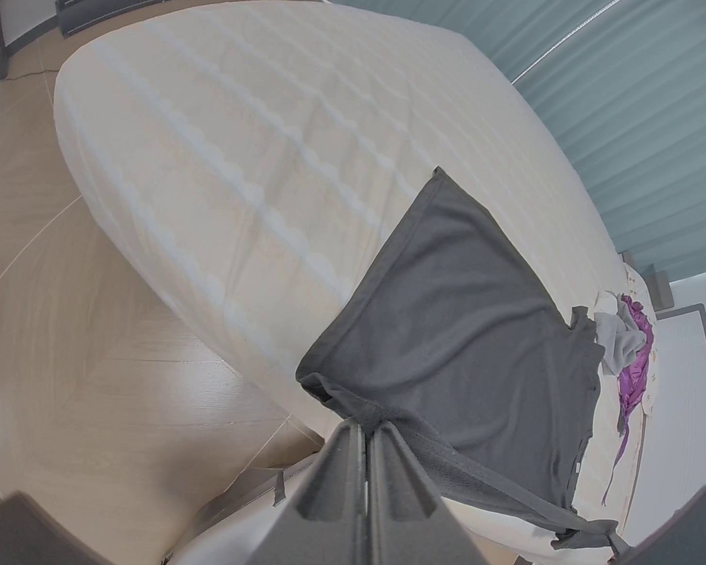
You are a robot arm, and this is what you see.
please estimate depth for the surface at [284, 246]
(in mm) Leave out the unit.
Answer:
203
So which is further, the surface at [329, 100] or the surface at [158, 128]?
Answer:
surface at [329, 100]
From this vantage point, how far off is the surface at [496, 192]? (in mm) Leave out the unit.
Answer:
384
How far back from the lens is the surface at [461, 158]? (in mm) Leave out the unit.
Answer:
364
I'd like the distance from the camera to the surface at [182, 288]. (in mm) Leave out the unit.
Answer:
188
